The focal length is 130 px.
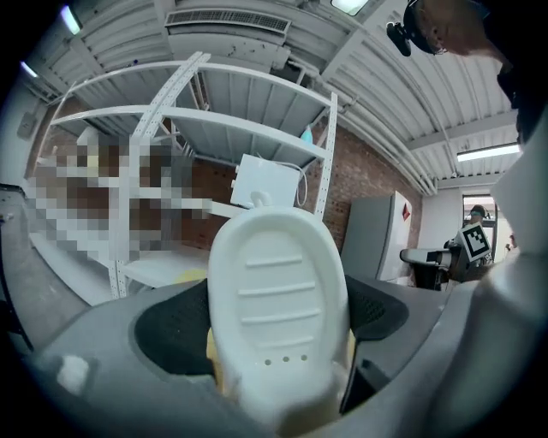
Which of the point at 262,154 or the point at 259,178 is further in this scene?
the point at 262,154

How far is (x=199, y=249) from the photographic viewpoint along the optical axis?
1028 millimetres

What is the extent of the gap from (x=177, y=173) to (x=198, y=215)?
0.411 meters

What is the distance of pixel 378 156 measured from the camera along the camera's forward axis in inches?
65.85

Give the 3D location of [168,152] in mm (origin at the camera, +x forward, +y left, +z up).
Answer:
(915, 987, 575)

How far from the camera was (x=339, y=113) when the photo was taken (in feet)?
3.968

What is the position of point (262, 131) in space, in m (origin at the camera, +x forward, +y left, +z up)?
(0.534, 0.060, 0.388)

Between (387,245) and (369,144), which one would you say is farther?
(369,144)

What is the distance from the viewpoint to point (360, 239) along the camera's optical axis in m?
1.180

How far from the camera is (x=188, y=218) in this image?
3.331 feet

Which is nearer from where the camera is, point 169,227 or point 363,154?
point 169,227

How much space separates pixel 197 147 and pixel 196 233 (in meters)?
0.718

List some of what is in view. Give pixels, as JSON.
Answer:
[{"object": "soap dish", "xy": [278, 292]}]

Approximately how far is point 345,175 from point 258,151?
1203 millimetres

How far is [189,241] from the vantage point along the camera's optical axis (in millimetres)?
1019

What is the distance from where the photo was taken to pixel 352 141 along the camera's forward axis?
150.8 cm

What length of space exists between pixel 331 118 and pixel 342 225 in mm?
1184

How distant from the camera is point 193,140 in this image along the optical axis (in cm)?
71.9
